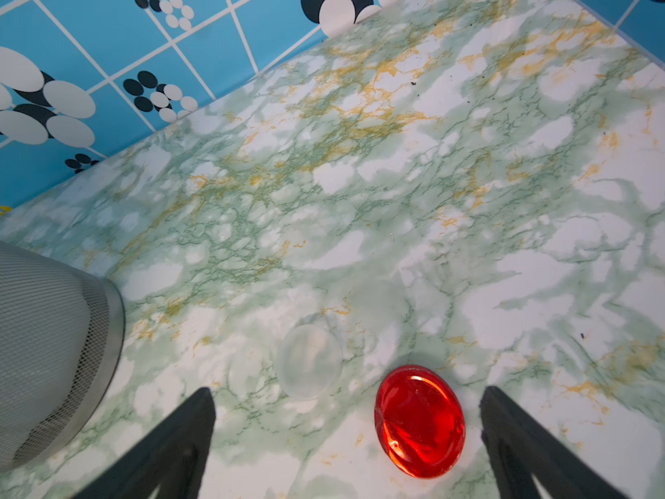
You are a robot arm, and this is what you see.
In the photo, does the red lid @ x=419, y=421 appear to the left of the hand? Yes or no?

no

How much approach distance remains between the fingertips and the red lid @ x=419, y=421, in cm? Roughly is fine. Leave out the unit.

6

